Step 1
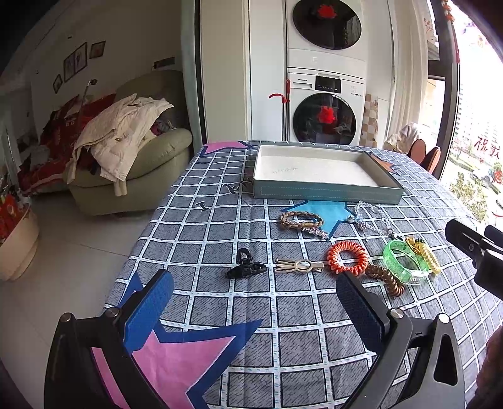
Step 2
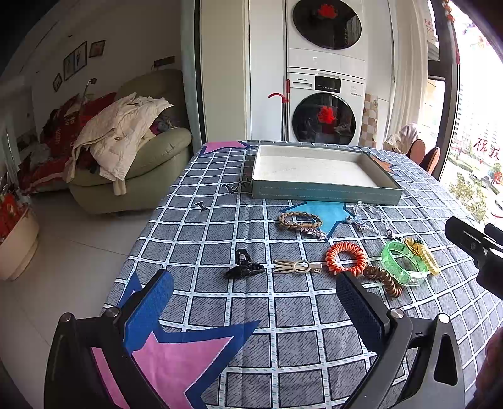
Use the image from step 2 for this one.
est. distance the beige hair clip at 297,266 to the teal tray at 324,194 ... 151 mm
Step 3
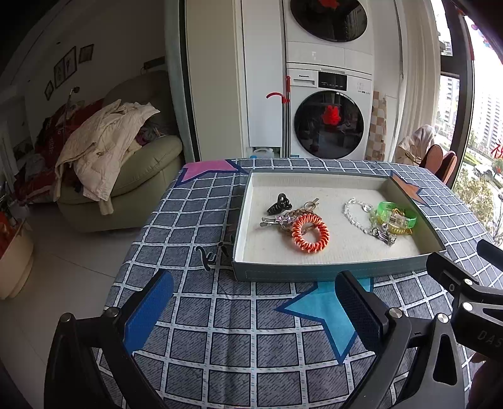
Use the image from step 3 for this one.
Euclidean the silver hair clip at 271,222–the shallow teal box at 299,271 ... 102 mm
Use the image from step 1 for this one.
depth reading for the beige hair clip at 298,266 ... 212 mm
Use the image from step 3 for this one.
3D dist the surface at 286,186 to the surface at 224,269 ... 205 mm
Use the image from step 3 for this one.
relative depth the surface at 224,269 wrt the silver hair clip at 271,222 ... -53 mm
